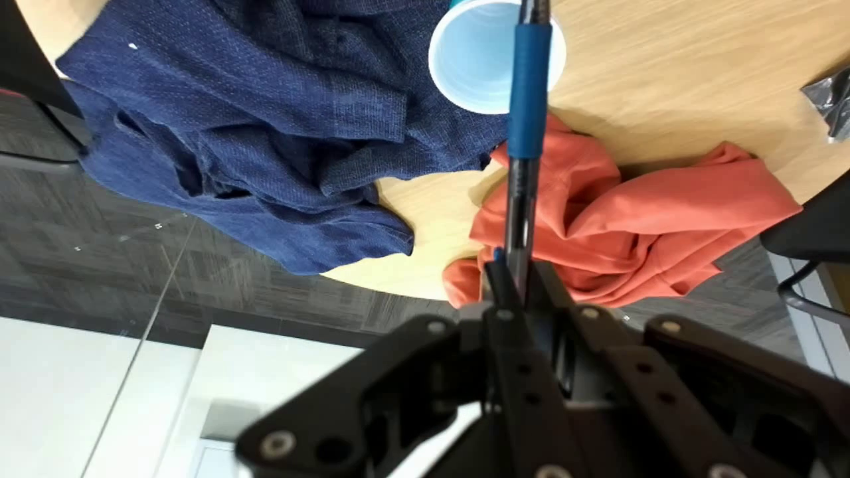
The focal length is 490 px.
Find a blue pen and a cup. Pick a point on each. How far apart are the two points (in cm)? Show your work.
Blue pen: at (532, 44), depth ≈ 14.2 cm
Cup: at (470, 52), depth ≈ 36.8 cm
Offset in the image plane ≈ 8.5 cm
Depth offset = 36.8 − 14.2 = 22.6 cm
Distance = √(offset in the image plane² + depth offset²) = √(8.5² + 22.6²) = 24.1 cm
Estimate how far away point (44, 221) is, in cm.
235.6
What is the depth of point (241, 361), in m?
2.986
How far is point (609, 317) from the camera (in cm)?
12.8
